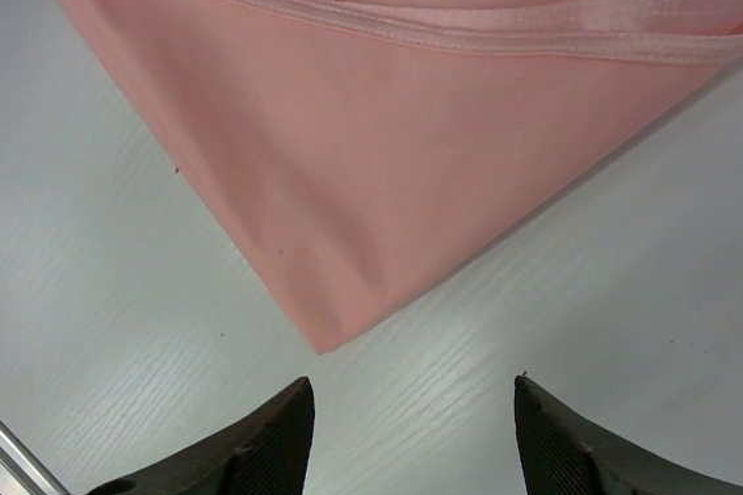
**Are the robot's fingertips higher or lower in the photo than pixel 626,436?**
higher

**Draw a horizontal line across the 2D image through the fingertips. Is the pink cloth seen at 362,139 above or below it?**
above

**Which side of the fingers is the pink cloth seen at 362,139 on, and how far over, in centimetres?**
2.1 cm to the left

